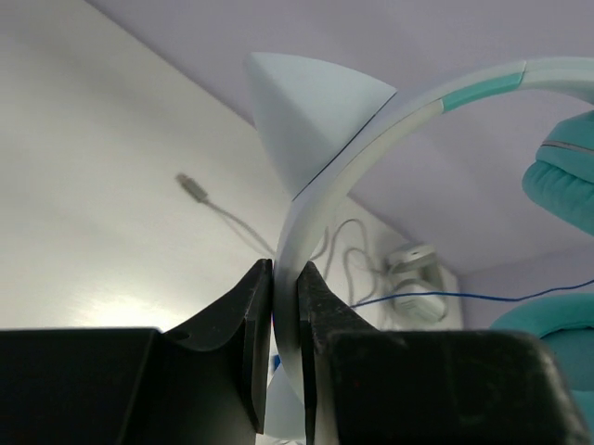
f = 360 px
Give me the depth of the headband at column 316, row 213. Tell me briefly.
In this image, the depth of the headband at column 316, row 213 is roughly 4.5in.
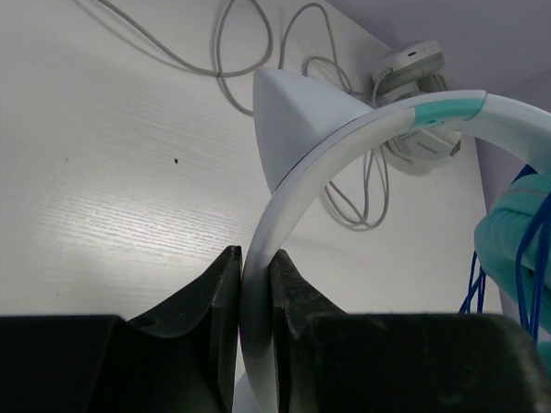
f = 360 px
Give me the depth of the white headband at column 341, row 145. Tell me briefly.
In this image, the depth of the white headband at column 341, row 145 is roughly 4.7in.
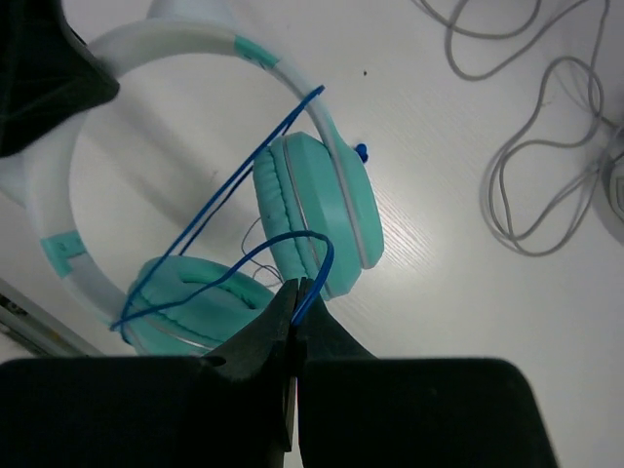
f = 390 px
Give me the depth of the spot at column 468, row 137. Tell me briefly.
In this image, the depth of the spot at column 468, row 137 is roughly 16.7in.
